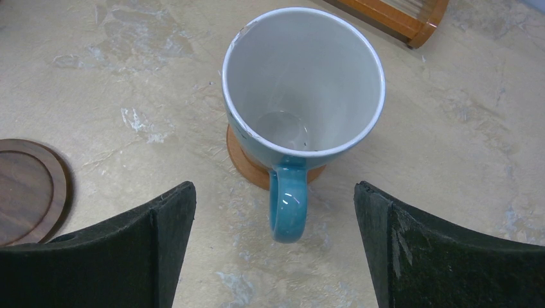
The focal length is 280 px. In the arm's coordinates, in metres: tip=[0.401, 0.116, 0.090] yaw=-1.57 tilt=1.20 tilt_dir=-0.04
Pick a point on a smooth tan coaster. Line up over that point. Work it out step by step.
Smooth tan coaster: at (256, 174)
Spot straight below the gripper: (274, 187)
Error right in the image ≈ -0.008 m
Error up in the image ≈ 0.024 m
Image right, in the arm's axes = (cos(yaw), sin(yaw)) = (cos(-1.57), sin(-1.57)) = (0.001, -1.000)
Image up, in the arm's axes = (-sin(yaw), cos(yaw)) = (1.000, 0.001)
Move = error right * image right + error up * image up = -0.008 * (0.001, -1.000) + 0.024 * (1.000, 0.001) = (0.024, 0.008) m
Target = tip + move = (0.401, 0.116) + (0.024, 0.008) = (0.425, 0.124) m
Length of the move = sqrt(0.024^2 + 0.008^2) = 0.025 m
Already lined up (within 0.02 m)? 0.025 >= 0.02, so no
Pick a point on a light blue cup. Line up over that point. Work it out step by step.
Light blue cup: at (303, 74)
Spot straight below the gripper: (274, 187)
Error right in the image ≈ 0.019 m
Error up in the image ≈ 0.078 m
Image right, in the arm's axes = (cos(yaw), sin(yaw)) = (cos(-1.57), sin(-1.57)) = (0.001, -1.000)
Image up, in the arm's axes = (-sin(yaw), cos(yaw)) = (1.000, 0.001)
Move = error right * image right + error up * image up = 0.019 * (0.001, -1.000) + 0.078 * (1.000, 0.001) = (0.078, -0.019) m
Target = tip + move = (0.401, 0.116) + (0.078, -0.019) = (0.479, 0.097) m
Length of the move = sqrt(0.078^2 + (-0.019)^2) = 0.080 m
Already lined up (within 0.02 m)? 0.080 >= 0.02, so no
